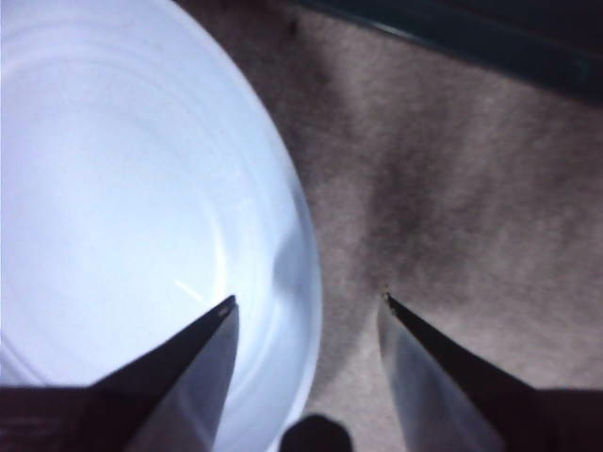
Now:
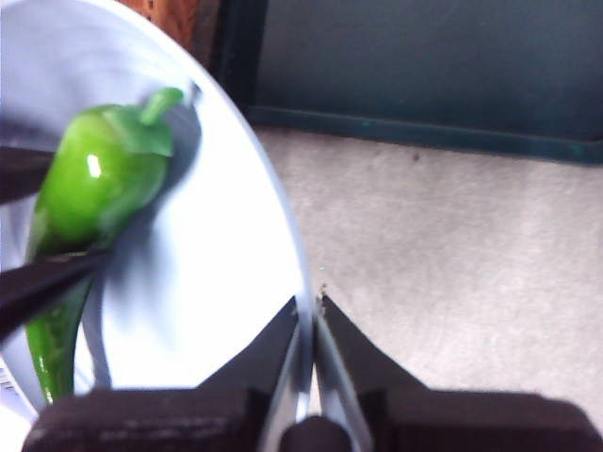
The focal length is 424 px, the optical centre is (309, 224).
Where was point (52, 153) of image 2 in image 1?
out of view
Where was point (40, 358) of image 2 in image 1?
out of view
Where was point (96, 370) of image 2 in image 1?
out of view
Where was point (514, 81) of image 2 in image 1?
out of view
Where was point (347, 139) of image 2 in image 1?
out of view
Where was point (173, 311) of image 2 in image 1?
out of view
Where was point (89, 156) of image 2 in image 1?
out of view
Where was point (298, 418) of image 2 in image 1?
moved
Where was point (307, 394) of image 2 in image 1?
moved
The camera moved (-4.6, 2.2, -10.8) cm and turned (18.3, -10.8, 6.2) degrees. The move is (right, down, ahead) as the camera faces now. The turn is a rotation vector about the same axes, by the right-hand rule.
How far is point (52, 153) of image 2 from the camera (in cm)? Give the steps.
In image 1: out of view, so can't triangulate
Depth ≈ 17.8 cm
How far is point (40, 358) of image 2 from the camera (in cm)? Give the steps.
In image 1: out of view, so can't triangulate
Depth ≈ 17.4 cm
